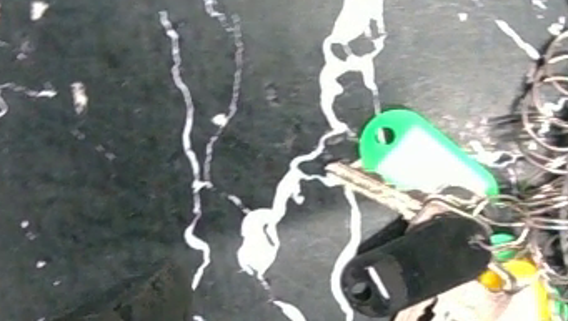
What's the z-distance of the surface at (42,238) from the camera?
Approximately 21.1 centimeters.

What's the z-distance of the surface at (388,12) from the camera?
Approximately 20.1 centimeters.

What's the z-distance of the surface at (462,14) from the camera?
Approximately 20.3 centimeters.

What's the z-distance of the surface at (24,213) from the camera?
Approximately 20.9 centimeters.

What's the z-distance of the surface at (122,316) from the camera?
Approximately 11.3 centimeters.

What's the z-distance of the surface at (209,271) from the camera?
Approximately 21.8 centimeters.

